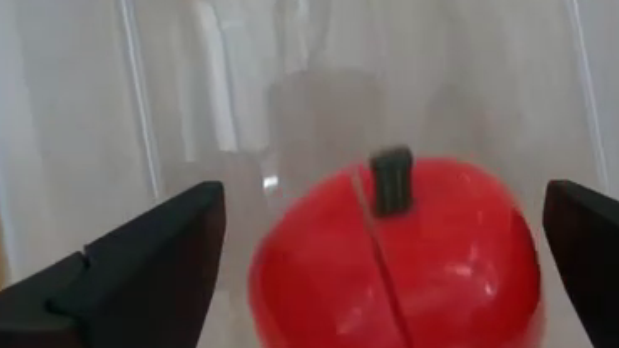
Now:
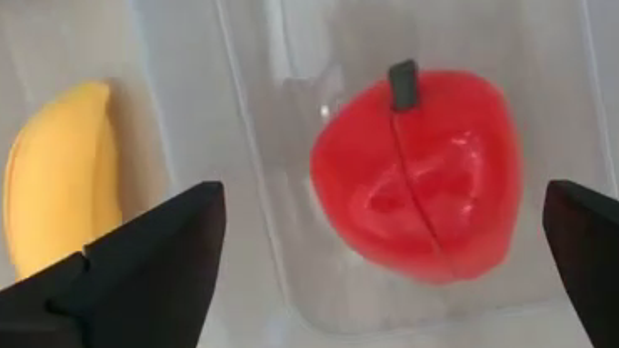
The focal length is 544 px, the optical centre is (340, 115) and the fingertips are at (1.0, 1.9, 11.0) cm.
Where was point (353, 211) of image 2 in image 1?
out of view
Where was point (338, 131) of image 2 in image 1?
[290, 233]
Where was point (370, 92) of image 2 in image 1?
[336, 185]
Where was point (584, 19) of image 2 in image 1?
[587, 96]
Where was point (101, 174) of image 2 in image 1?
out of view
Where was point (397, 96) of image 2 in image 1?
[382, 195]
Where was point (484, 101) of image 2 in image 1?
[494, 204]
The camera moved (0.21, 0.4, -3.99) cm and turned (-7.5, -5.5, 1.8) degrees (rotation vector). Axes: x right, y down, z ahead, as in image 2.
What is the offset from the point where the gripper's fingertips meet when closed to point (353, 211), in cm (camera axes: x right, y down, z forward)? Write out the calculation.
Same point in image 1: out of view, so can't triangulate
Estimated depth ≈ 13.6 cm
Right of the camera = (x - centre x) * depth / focal length = (353 - 340) * 13.6 / 544 = 0.3 cm
Down from the camera = (y - centre y) * depth / focal length = (211 - 115) * 13.6 / 544 = 2.4 cm
Offset = (right, down, depth) - fingertips = (0.3, 2.4, 13.6) - (1.0, 1.9, 11.0) = (-0.7, 0.5, 2.6) cm
Is that point where the fingertips would close? no
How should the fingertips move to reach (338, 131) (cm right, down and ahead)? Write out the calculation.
Same point in image 1: (290, 233)
Lens distortion: small
With the camera's turn undone = (290, 233) rotated by (7.5, 5.5, -1.8) degrees = (345, 160)
Disparity in y = 160 - 131 = 29 px
Pixels from centre = 160 - 115 = 45 px
Depth = (focal length * move down - pixels from centre * move ahead) / disparity = (544 * 0.4 - 45 * (-3.99)) / 29 = (217.6 - (-179.55)) / 29 = 397.15 / 29 = 13.7 cm
Right of the camera = (x - centre x) * depth / focal length = (338 - 340) * 13.7 / 544 = -0.1 cm
Down from the camera = (y - centre y) * depth / focal length = (131 - 115) * 13.7 / 544 = 0.4 cm
Offset = (right, down, depth) - fingertips = (-0.1, 0.4, 13.7) - (1.0, 1.9, 11.0) = (-1.1, -1.5, 2.7) cm
Is that point where the fingertips would close? no
